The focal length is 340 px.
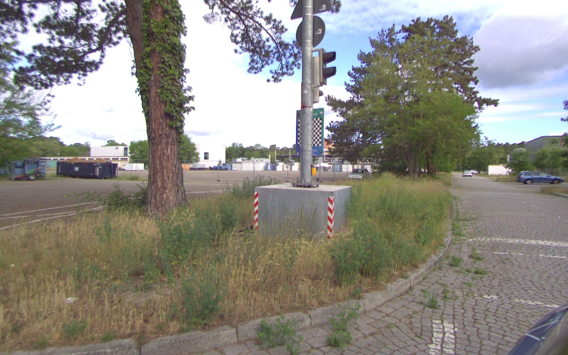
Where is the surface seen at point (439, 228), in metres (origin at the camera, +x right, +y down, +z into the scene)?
(3.40, 1.07, 7.80)

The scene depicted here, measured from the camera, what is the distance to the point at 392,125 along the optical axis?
37.6 meters

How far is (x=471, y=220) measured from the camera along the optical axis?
11.5 m

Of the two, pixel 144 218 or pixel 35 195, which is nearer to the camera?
pixel 144 218

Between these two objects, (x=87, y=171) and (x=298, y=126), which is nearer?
(x=298, y=126)

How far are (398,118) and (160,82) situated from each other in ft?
110

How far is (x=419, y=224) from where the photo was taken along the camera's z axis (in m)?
7.03

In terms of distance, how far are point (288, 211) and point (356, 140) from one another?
38606 mm

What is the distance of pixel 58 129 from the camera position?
2363cm

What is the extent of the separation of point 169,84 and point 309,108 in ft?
9.80

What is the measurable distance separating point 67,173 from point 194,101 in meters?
33.0

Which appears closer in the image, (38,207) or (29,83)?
(38,207)

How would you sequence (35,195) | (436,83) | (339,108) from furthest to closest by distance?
(339,108) > (436,83) > (35,195)

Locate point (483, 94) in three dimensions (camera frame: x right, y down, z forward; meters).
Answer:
(23.27, -9.37, 41.37)

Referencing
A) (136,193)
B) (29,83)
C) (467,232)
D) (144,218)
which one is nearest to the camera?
(144,218)

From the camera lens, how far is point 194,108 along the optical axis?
24.6ft

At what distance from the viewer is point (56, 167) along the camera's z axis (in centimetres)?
3432

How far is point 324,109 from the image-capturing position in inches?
242

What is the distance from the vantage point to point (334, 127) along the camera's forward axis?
4202 centimetres

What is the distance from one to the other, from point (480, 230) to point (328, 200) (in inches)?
230

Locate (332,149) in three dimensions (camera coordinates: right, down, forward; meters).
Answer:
(5.89, -3.30, 42.04)

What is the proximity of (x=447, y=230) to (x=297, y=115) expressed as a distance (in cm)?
464

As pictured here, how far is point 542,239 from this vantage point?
7903mm
